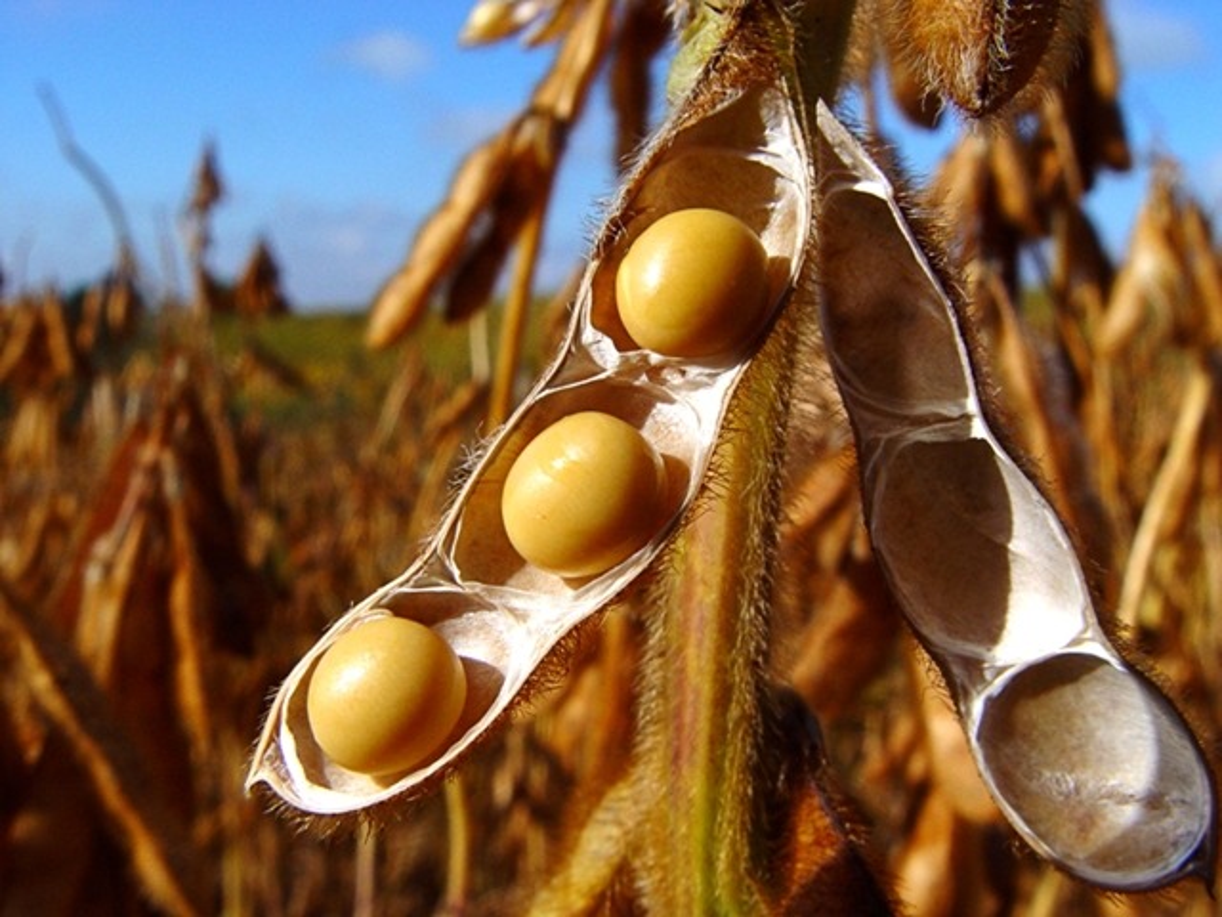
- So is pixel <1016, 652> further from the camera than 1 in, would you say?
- Yes
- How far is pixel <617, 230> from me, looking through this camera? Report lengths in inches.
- 3.4 in.
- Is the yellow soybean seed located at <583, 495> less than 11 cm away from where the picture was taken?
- Yes
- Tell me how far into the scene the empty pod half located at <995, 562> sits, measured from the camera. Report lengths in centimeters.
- It's about 8.6 cm away.
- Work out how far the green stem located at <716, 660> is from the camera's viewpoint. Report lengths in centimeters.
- It's roughly 8.6 cm from the lens.
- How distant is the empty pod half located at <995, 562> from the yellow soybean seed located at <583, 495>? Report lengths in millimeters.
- About 21 mm apart.
